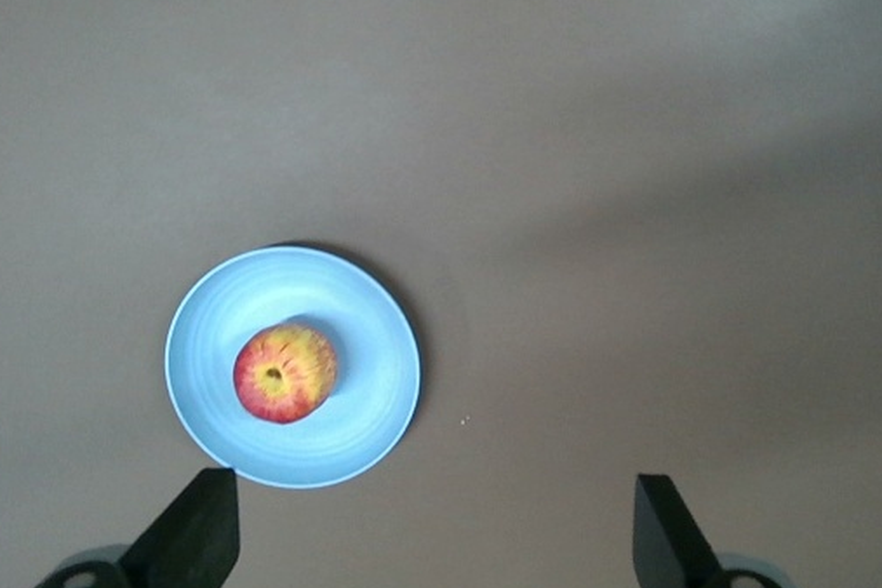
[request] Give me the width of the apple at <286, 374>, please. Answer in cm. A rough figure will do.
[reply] About 8 centimetres.
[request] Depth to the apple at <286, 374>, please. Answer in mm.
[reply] Its depth is about 485 millimetres.
